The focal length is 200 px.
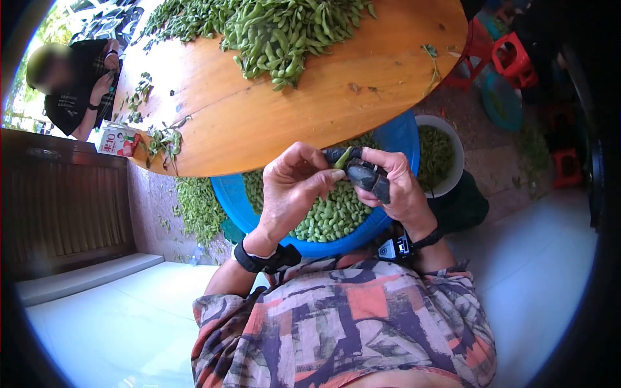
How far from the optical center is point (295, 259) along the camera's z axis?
30.0 cm

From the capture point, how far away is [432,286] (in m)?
0.23

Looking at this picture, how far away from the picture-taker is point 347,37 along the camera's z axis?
0.26 m

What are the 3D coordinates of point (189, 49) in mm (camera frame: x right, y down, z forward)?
(-250, -303, 321)

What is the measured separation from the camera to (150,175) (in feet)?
4.12

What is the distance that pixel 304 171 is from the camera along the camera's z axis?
281 millimetres

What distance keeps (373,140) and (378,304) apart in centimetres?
34.9

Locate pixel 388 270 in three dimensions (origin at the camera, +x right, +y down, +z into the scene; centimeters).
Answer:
(13.3, 13.2, 25.6)

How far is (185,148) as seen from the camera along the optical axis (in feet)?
1.04

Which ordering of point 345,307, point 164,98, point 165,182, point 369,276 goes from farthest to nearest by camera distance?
point 165,182 > point 164,98 > point 369,276 > point 345,307

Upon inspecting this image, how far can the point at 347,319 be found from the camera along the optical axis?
8.26 inches

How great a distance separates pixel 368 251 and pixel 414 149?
7.82 inches

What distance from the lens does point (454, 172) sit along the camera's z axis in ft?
1.97

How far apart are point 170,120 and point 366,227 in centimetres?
43.2

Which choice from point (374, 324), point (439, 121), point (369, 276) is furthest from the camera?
point (439, 121)

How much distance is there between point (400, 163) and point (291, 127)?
0.16 m

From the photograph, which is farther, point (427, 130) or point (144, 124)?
point (427, 130)

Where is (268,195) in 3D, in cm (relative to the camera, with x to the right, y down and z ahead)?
(-3.8, 1.4, 23.7)

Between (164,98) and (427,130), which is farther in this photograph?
(427,130)

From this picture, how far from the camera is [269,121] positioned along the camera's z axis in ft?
0.95

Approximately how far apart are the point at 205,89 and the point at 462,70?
1.48 metres

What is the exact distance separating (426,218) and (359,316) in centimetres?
15.6

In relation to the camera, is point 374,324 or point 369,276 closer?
point 374,324
